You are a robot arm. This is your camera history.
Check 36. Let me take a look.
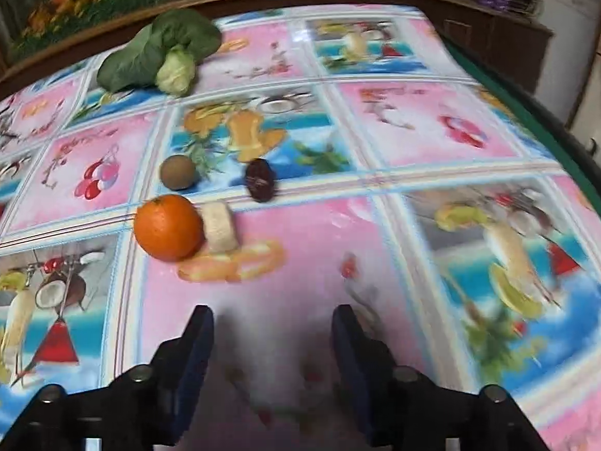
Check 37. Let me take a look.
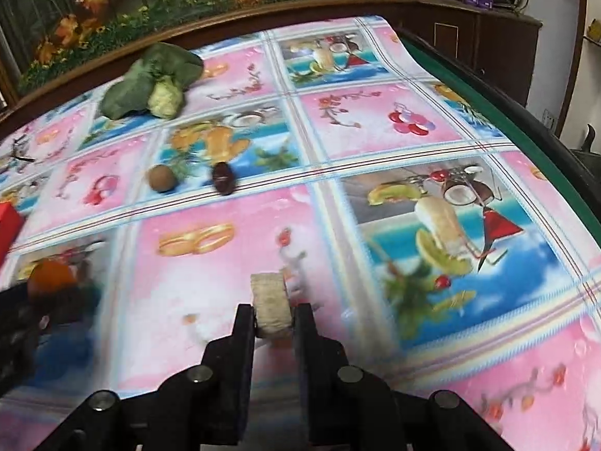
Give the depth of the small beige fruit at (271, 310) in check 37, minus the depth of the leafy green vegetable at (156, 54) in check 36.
-5.0 inches.

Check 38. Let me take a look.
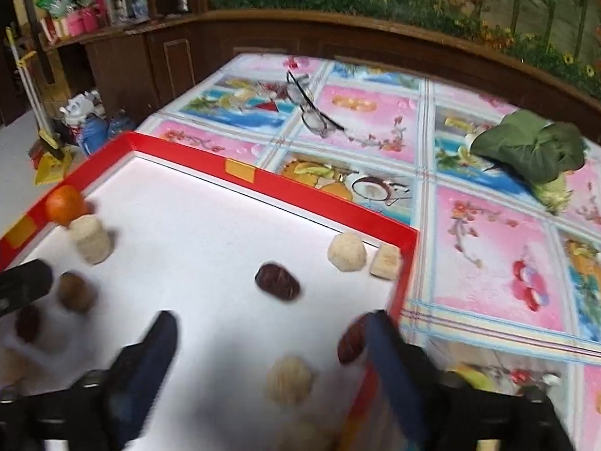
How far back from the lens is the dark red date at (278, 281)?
6.7 inches.

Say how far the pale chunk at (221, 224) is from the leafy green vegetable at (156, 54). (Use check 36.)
8.1 inches.

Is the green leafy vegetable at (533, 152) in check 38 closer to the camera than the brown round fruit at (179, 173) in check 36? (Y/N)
N.

